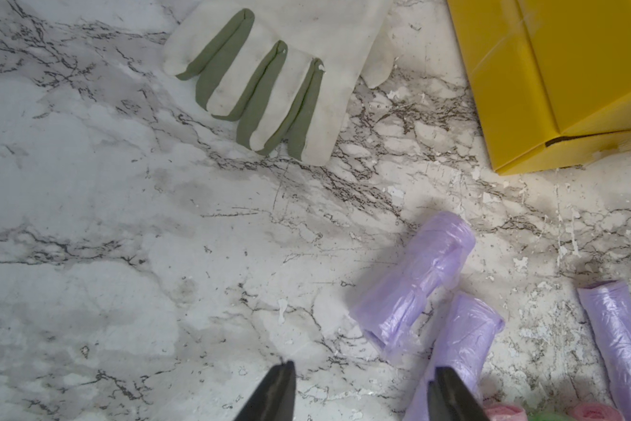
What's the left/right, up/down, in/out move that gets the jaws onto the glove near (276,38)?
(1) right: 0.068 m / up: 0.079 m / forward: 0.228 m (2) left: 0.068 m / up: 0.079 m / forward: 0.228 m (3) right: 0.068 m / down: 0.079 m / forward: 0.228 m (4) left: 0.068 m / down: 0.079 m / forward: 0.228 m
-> (2) left: 0.068 m / up: 0.079 m / forward: 0.228 m
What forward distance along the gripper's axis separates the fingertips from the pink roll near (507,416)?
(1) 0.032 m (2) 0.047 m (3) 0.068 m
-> (3) 0.068 m
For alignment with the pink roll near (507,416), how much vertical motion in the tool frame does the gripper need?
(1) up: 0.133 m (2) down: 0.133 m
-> (2) down: 0.133 m
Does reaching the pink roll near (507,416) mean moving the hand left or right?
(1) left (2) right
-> (2) right
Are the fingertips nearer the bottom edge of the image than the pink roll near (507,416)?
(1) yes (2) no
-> (2) no
